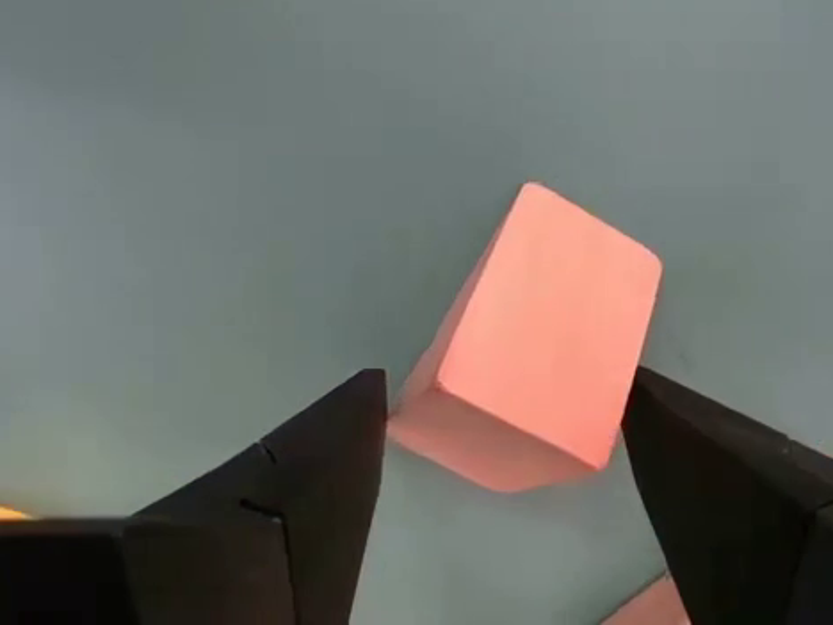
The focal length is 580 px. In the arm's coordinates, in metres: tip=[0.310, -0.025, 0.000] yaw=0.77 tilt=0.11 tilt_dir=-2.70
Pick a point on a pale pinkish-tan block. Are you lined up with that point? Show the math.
Pale pinkish-tan block: pixel (540, 332)
Going straight down, the gripper lands at: (518, 399)
Error right in the image ≈ 0.003 m
Error up in the image ≈ 0.021 m
Image right, in the arm's axes = (cos(yaw), sin(yaw)) = (cos(0.77), sin(0.77)) = (0.718, 0.696)
Image up, in the arm's axes = (-sin(yaw), cos(yaw)) = (-0.696, 0.718)
Move = error right * image right + error up * image up = 0.003 * (0.718, 0.696) + 0.021 * (-0.696, 0.718) = (-0.012, 0.017) m
Target = tip + move = (0.310, -0.025) + (-0.012, 0.017) = (0.298, -0.008) m
Length of the move = sqrt((-0.012)^2 + 0.017^2) = 0.021 m
Lined up (within 0.02 m)? 0.021 >= 0.02, so no
